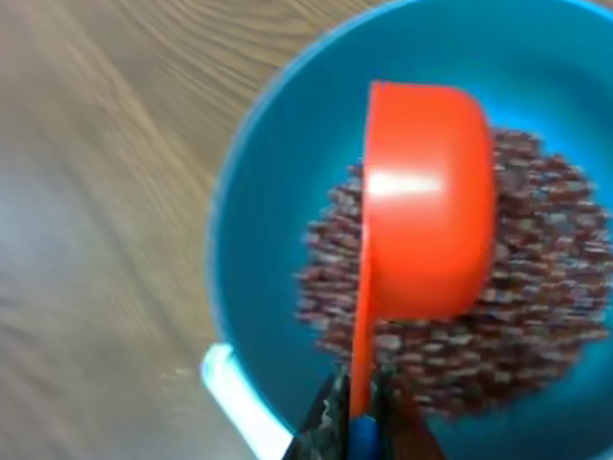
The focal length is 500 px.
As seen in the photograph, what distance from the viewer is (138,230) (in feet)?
1.148

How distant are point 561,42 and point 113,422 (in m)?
0.308

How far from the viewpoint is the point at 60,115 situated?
1.387ft

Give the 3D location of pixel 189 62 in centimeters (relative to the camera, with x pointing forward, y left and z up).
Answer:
(37.8, 8.4, 12.2)

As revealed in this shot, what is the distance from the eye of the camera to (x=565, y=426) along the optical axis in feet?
0.487

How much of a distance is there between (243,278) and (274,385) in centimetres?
4.3

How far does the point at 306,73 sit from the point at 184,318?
6.97 inches

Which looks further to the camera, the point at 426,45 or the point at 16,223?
the point at 16,223

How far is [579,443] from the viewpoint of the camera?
130 mm

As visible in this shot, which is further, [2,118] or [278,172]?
[2,118]

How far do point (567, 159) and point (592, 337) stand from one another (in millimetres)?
73

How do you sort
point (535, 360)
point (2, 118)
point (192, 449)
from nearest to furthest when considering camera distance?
point (535, 360) < point (192, 449) < point (2, 118)

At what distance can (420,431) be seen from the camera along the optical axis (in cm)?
6.9

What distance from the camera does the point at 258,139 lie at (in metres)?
0.201

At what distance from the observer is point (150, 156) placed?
14.38 inches

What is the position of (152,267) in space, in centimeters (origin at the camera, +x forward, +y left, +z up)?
(33.5, 9.6, -2.4)

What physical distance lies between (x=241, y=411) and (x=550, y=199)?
181 millimetres

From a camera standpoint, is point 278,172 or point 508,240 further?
point 278,172

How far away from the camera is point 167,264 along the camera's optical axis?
0.331 metres

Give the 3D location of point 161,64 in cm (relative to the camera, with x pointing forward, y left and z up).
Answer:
(38.9, 10.7, 12.4)

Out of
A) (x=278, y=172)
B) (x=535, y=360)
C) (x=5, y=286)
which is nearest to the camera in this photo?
(x=535, y=360)

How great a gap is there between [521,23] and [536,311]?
10.6cm

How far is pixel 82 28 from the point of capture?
446mm
